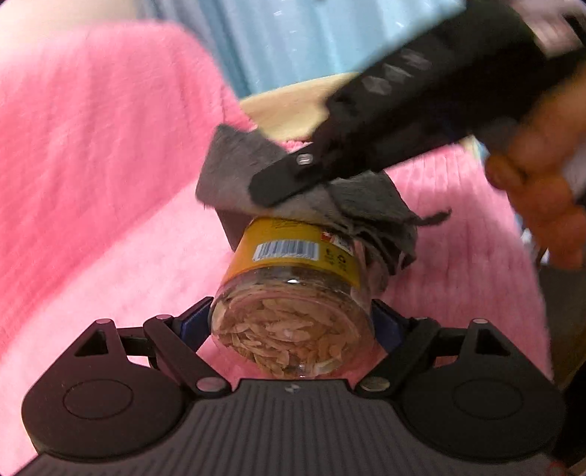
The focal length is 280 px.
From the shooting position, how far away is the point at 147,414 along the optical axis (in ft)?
0.156

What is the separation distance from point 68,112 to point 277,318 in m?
0.464

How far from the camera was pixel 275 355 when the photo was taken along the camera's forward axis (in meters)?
0.114

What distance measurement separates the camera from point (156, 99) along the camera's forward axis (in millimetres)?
478

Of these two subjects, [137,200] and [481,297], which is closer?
[481,297]

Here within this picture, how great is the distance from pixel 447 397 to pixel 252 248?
0.097 metres

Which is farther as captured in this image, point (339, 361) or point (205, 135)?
point (205, 135)

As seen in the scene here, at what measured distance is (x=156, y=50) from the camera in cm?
46.3

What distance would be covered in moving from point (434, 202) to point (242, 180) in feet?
0.755

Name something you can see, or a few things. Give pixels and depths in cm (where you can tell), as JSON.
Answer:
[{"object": "grey cloth", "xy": [312, 196], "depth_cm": 13.2}, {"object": "pink ribbed blanket", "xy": [89, 163], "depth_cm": 36.1}, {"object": "clear plastic jar", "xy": [297, 293]}]

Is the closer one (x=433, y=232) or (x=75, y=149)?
(x=433, y=232)

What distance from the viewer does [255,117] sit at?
615mm

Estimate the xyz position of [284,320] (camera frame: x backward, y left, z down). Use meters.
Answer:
(-0.109, 0.003, 0.032)

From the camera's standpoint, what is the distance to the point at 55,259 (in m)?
0.314

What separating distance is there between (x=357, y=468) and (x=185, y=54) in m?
0.716

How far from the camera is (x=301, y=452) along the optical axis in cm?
4.1

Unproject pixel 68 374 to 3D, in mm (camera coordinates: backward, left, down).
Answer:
(-53, 61, 37)

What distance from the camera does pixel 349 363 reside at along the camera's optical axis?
114mm
